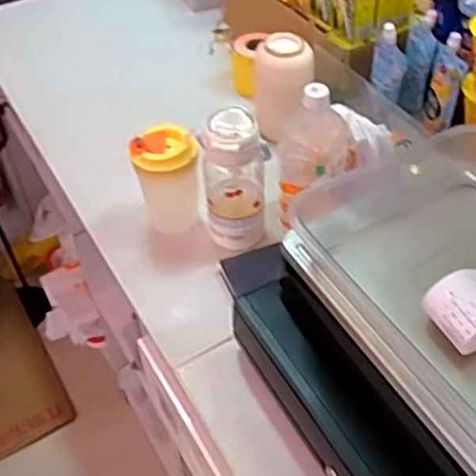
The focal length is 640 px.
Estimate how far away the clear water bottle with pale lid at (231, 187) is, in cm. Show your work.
Edges: (232, 105), (241, 251)
True size: about 18.6 cm
Apparent size = sqrt((241 - 232)^2 + (251 - 105)^2) = 146 px
Depth = focal length * true size / apparent size = 640 * 18.6 / 146 = 81.5 cm
